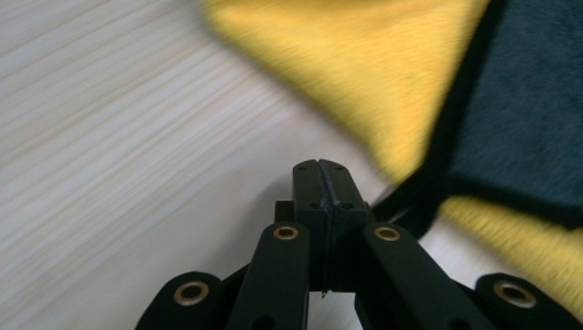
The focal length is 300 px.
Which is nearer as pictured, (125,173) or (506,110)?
(125,173)

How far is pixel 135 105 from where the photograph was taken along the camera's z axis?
125 mm

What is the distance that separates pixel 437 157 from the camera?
0.409ft

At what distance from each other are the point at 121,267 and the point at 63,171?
1.75 inches

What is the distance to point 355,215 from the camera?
7.4cm

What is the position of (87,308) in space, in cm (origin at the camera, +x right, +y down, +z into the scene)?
(-6.5, 4.5, 9.4)

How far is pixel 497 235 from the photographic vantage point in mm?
114

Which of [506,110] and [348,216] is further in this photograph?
[506,110]

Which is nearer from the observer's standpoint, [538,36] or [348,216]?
[348,216]

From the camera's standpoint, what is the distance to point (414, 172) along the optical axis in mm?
122

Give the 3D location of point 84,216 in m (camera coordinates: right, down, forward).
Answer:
(-0.074, 0.018, 0.105)

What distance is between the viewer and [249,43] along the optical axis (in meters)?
0.14

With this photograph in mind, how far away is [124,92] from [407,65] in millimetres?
129

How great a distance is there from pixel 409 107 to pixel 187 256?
0.359ft

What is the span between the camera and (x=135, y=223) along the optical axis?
4.17 inches

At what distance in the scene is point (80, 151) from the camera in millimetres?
115

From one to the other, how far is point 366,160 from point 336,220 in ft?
0.19
